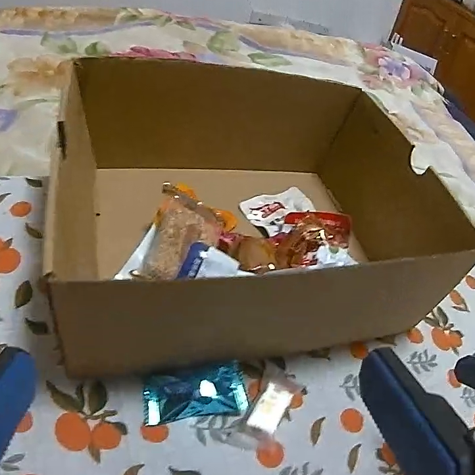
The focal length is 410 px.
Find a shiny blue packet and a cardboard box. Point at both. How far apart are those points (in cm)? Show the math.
Shiny blue packet: at (209, 390), depth ≈ 26.3 cm
Cardboard box: at (235, 134), depth ≈ 41.8 cm
Gap in the image plane ≈ 21.6 cm
Depth gap = 41.8 - 26.3 = 15.5 cm
Total distance = √(gap in the image plane² + depth gap²) = √(21.6² + 15.5²) = 26.6 cm
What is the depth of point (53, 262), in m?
0.179
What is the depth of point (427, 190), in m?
0.320
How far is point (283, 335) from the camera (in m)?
0.268
